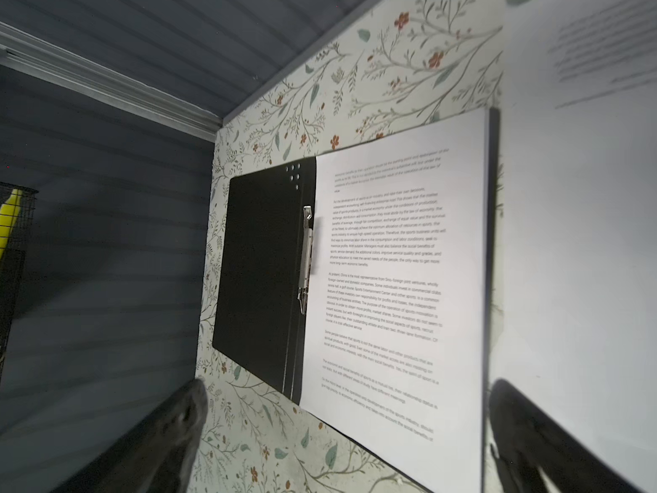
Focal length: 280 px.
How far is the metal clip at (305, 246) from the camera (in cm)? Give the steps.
Real size ≈ 13.3 cm
Edge pixels: (302, 313), (308, 206)
Apparent size = √((308 - 302)² + (313 - 206)²) = 107 px
Depth = focal length · real size / apparent size = 280 · 13.3 / 107 = 34.8 cm
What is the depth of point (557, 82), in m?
0.213
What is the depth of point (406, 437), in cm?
25.5
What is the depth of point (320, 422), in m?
0.334
